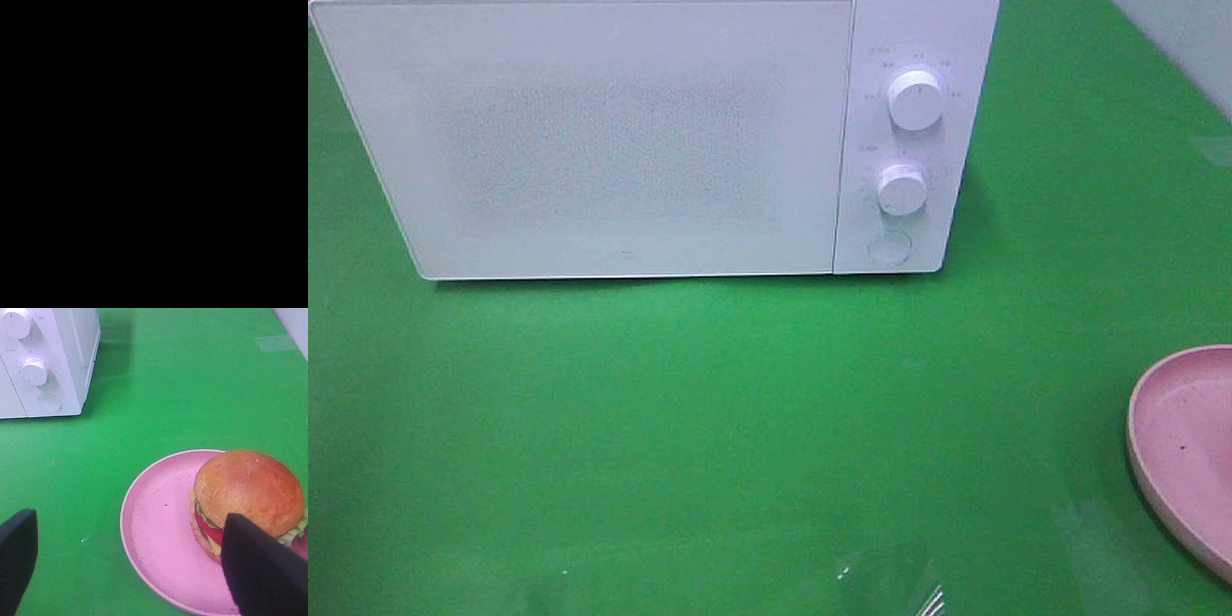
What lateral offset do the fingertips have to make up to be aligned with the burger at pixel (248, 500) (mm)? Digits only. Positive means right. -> 100
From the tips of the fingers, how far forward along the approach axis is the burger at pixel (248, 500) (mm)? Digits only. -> 135
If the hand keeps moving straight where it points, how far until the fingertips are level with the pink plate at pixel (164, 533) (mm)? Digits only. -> 217
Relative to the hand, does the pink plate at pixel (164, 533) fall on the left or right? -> right
